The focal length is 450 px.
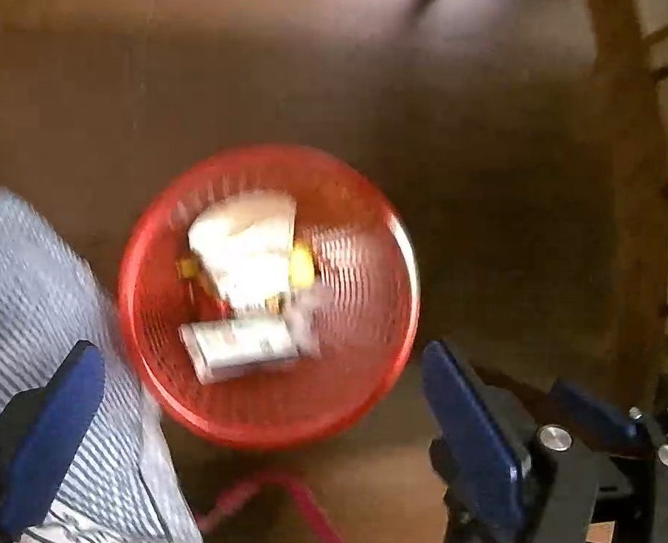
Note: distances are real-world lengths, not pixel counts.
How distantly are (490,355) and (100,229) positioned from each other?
494 millimetres

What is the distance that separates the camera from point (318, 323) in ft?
1.45

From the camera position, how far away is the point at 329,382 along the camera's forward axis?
364 millimetres

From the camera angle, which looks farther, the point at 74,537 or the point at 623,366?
the point at 623,366

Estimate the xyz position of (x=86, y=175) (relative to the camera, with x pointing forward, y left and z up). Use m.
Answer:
(0.425, 0.262, 0.100)

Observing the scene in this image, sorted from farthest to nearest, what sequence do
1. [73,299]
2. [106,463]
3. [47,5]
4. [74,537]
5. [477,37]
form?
[477,37]
[47,5]
[73,299]
[106,463]
[74,537]

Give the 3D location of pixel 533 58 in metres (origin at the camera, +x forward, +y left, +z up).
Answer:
(0.572, -0.306, 0.299)

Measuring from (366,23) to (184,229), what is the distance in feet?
1.17

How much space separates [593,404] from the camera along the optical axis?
0.622 ft

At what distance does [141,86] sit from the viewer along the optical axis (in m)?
0.43

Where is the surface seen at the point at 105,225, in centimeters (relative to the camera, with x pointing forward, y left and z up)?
(43.4, 24.0, 4.6)

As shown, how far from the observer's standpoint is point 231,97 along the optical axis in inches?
18.17

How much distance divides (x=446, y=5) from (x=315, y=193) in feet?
1.29

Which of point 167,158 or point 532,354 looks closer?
point 167,158

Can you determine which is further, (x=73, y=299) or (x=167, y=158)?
(x=167, y=158)

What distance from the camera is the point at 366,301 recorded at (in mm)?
381

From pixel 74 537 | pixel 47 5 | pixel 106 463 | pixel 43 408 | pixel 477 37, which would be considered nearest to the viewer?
pixel 43 408

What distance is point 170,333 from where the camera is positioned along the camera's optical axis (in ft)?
1.14

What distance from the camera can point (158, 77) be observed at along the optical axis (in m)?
0.44

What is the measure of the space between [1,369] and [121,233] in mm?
300

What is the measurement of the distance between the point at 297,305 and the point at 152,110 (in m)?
0.26

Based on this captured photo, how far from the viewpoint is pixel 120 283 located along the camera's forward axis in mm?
271

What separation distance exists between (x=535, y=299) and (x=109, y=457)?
1.784 ft
